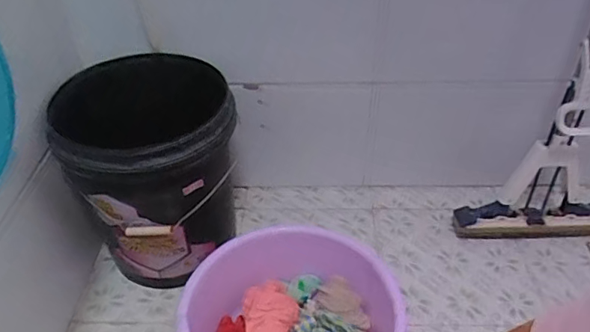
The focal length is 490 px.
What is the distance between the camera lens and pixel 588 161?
108.8 centimetres

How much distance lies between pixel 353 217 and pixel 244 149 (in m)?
0.314

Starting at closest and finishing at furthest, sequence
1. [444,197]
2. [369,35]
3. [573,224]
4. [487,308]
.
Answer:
[369,35] → [487,308] → [573,224] → [444,197]

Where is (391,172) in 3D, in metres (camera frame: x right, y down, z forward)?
(0.252, 0.017, 1.267)

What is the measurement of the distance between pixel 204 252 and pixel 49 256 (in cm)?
30.4

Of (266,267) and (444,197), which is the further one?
(444,197)

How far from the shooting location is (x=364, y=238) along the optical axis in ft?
3.641

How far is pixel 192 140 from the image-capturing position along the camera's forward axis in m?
0.795

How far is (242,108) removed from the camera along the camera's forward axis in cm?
112.3

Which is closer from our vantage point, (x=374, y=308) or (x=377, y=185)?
(x=374, y=308)

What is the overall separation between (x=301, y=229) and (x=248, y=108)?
0.357 m

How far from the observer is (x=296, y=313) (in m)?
0.860

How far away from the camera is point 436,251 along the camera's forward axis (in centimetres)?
107.2

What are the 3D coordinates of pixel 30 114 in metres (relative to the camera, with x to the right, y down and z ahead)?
(-0.548, -0.106, 1.011)

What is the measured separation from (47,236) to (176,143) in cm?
38.8

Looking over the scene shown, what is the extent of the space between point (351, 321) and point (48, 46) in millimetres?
816

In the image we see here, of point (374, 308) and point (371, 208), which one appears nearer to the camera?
point (374, 308)

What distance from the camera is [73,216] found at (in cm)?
100.7

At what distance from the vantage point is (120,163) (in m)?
0.775

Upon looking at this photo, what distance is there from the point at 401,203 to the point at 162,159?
25.02 inches

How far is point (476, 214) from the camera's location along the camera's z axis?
1075mm

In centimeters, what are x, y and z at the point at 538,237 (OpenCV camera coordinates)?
(53.5, 15.7, 107.2)

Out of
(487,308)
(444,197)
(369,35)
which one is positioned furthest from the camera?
(444,197)
